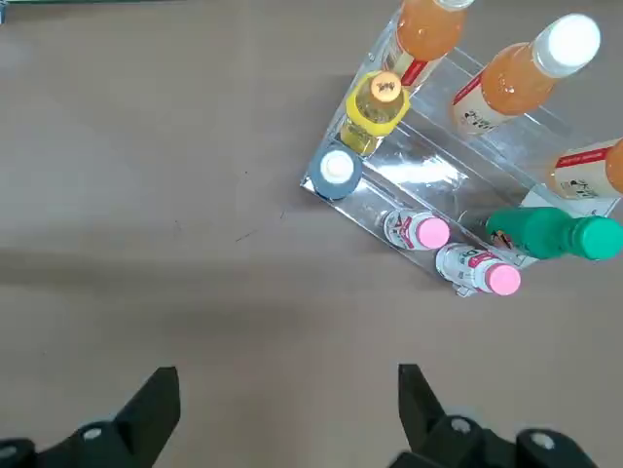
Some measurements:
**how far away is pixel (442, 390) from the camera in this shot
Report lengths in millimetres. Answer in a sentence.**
The depth of pixel (442, 390) is 686 millimetres.

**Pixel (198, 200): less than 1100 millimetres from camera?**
yes

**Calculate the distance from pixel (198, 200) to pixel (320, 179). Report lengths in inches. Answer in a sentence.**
The real-world distance between pixel (198, 200) and pixel (320, 179) is approximately 11.9 inches.

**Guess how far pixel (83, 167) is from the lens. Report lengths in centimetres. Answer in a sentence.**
From the lens, pixel (83, 167) is about 67.8 centimetres away.

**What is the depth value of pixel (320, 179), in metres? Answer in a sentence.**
In this image, the depth of pixel (320, 179) is roughly 0.465 metres.

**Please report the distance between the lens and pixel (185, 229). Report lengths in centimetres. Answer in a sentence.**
Pixel (185, 229) is at a depth of 68.1 centimetres.

